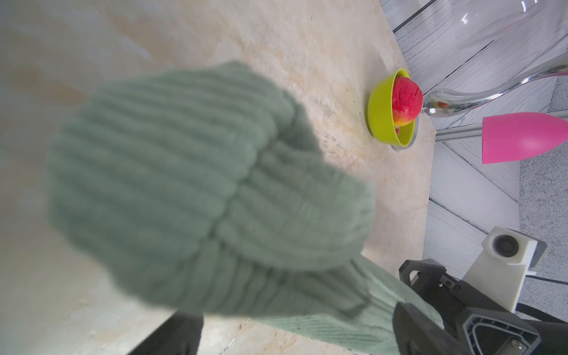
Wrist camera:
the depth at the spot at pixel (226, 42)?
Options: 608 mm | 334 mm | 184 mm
184 mm
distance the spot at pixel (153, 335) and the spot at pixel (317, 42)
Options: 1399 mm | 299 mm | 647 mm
299 mm
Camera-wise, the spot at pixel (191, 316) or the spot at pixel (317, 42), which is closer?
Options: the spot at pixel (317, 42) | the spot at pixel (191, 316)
the spot at pixel (191, 316)
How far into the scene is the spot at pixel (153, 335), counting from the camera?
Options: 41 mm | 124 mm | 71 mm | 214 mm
71 mm
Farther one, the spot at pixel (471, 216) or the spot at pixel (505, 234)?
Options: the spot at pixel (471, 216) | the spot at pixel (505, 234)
the spot at pixel (471, 216)
